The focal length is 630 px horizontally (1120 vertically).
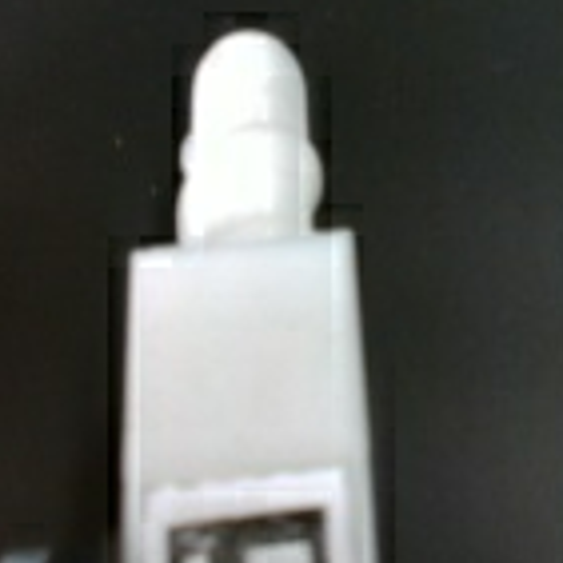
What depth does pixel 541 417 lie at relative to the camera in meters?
0.11

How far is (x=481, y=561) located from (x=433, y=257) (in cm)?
3.2

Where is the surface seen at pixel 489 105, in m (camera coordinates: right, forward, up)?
(0.042, 0.126, 0.020)

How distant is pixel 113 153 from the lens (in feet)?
0.41

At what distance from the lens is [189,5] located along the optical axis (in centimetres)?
13.5

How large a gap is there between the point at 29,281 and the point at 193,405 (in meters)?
0.05

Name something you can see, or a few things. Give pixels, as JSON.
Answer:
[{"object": "leg", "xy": [253, 341]}]

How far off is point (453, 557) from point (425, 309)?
0.083 feet

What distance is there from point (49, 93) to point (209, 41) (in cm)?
3.3

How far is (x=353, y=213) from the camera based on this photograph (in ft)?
0.40

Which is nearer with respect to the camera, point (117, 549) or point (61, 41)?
point (117, 549)

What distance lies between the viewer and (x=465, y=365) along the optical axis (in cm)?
11.2

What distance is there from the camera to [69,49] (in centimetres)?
13.4

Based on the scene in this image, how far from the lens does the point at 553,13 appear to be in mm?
131

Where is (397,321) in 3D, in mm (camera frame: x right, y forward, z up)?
(21, 115, -4)

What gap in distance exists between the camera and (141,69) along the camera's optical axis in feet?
0.43

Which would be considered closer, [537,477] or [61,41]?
[537,477]

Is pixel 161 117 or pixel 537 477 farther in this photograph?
pixel 161 117
